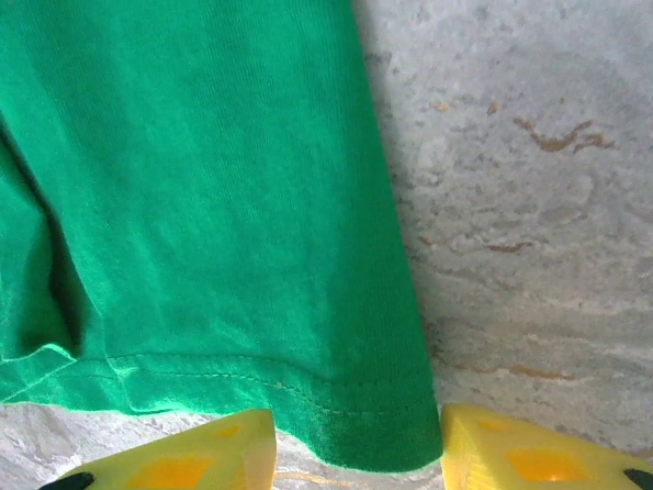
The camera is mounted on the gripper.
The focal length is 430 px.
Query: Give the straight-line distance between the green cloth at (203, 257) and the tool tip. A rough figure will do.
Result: around 0.06 m
